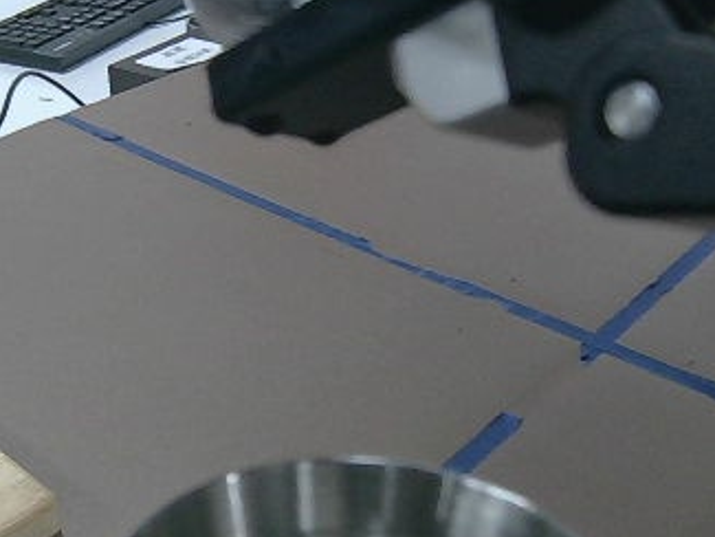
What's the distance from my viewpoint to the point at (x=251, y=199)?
That's 59.1 centimetres.

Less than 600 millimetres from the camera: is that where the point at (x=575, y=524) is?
yes

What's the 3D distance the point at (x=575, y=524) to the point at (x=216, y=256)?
About 23.9 centimetres.

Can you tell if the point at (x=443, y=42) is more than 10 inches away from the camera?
no

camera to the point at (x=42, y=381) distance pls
The point at (x=42, y=381) sits about 43.3 centimetres away.

